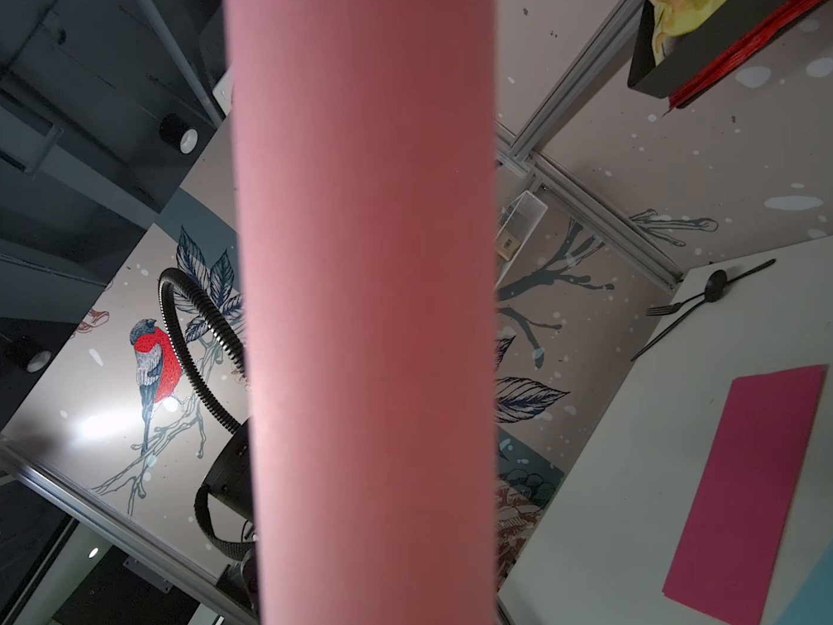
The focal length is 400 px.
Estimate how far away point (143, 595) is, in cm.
86.8
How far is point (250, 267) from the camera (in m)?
0.06
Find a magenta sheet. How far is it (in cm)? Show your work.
Position in the image: (721, 572)
Endpoints: (709, 614), (773, 373)
Span in pixels = sqrt((773 - 709)^2 + (614 - 373)^2) = 249 px
Actual span ≈ 29.5 cm
Distance = focal length * actual span / span in pixels = 400 * 29.5 / 249 = 47.4 cm
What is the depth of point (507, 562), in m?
0.85
